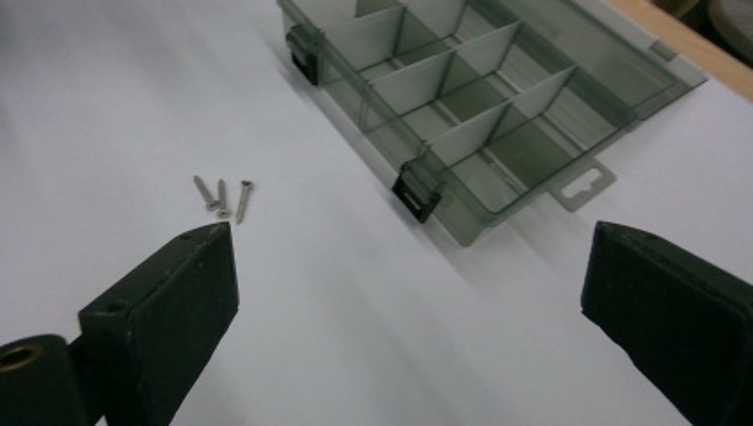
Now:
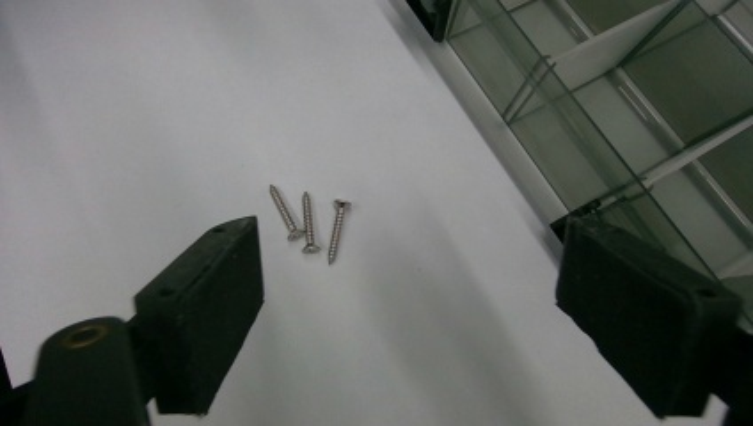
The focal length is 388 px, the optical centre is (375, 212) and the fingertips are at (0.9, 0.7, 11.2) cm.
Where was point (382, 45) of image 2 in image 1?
[276, 88]
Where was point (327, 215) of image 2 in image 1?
[236, 192]
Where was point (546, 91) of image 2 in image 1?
[375, 106]
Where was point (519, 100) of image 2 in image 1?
[363, 113]
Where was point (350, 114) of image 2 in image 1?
[253, 130]
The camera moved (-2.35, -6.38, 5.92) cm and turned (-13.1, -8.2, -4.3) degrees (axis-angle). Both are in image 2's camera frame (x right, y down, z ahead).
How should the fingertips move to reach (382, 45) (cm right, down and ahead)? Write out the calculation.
Same point in image 1: (276, 88)
Lens distortion: small
Without the rotation = (276, 88) rotated by (13.1, 8.2, 4.3) degrees = (340, -21)
Parallax in y = -21 - 45 = -66 px
Pixels from centre = -21 - 212 = -233 px
Depth = (focal length × move down - pixels from centre × move ahead) / parallax = (388 × (-6.38) - (-233) × 5.92) / (-66) = (-2475.44 - (-1379.36)) / (-66) = -1096.08 / (-66) = 16.6 cm
Right of the camera = (x - centre x) × depth / focal length = (382 - 375) × 16.6 / 388 = 0.3 cm
Down from the camera = (y - centre y) × depth / focal length = (45 - 212) × 16.6 / 388 = -7.1 cm
From the fingertips = (right, down, depth) - fingertips = (0.3, -7.1, 16.6) - (0.9, 0.7, 11.2) = (-0.6, -7.8, 5.4) cm
Between the fingers? no
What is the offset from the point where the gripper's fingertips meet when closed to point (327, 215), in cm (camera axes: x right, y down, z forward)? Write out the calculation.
Same point in image 1: (236, 192)
Lens distortion: small
Without the rotation = (236, 192) rotated by (13.1, 8.2, 4.3) degrees = (297, 94)
Parallax in y = 94 - 215 = -121 px
Pixels from centre = 94 - 212 = -118 px
Depth = (focal length × move down - pixels from centre × move ahead) / parallax = (388 × (-6.38) - (-118) × 5.92) / (-121) = (-2475.44 - (-698.56)) / (-121) = -1776.88 / (-121) = 14.7 cm
Right of the camera = (x - centre x) × depth / focal length = (327 - 375) × 14.7 / 388 = -1.8 cm
Down from the camera = (y - centre y) × depth / focal length = (215 - 212) × 14.7 / 388 = 0.1 cm
From the fingertips = (right, down, depth) - fingertips = (-1.8, 0.1, 14.7) - (0.9, 0.7, 11.2) = (-2.7, -0.6, 3.5) cm
Between the fingers? no
